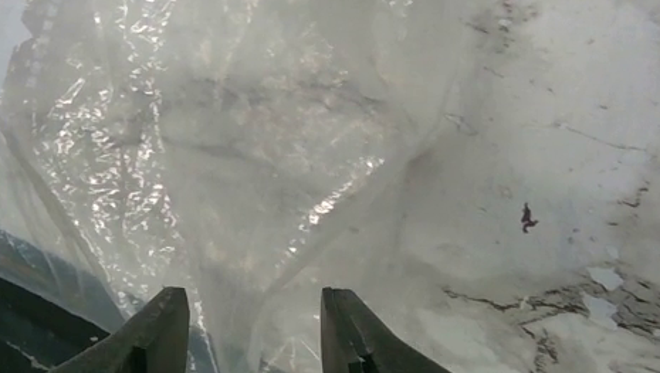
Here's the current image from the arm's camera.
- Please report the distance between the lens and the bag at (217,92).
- 20.5 centimeters
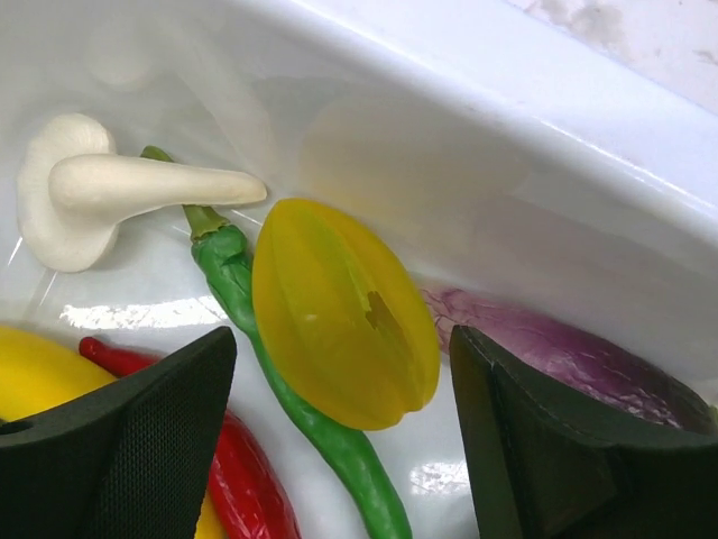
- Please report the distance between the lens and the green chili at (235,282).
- 20.8 centimeters
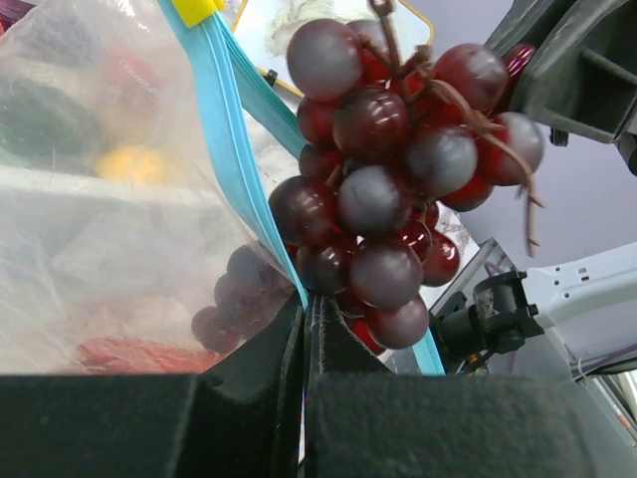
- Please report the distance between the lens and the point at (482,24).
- 70.9 centimeters
